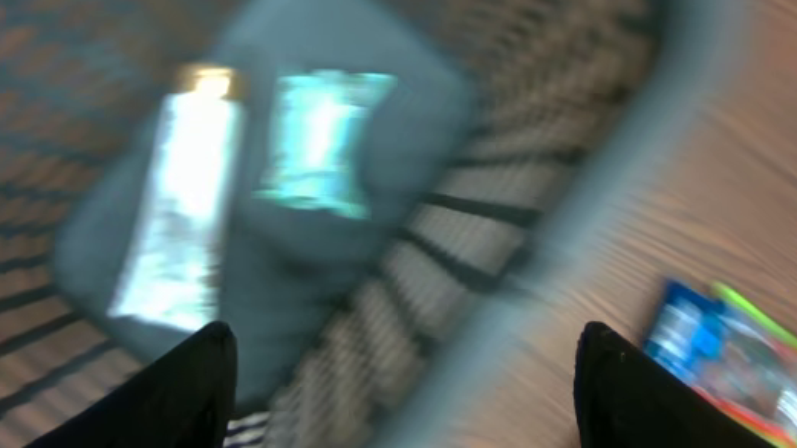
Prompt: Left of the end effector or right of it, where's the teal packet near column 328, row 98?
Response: left

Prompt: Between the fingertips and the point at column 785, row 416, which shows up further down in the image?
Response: the point at column 785, row 416

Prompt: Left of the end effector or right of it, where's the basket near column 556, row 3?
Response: right

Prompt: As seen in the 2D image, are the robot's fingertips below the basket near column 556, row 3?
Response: yes

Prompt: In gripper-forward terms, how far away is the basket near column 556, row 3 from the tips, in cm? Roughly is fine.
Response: 22 cm

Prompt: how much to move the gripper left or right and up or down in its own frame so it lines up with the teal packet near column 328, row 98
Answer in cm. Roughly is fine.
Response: left: 6 cm; down: 5 cm

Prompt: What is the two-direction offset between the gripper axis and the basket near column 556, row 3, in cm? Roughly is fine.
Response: right: 9 cm; up: 4 cm

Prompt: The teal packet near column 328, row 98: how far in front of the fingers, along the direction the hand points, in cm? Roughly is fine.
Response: 31 cm

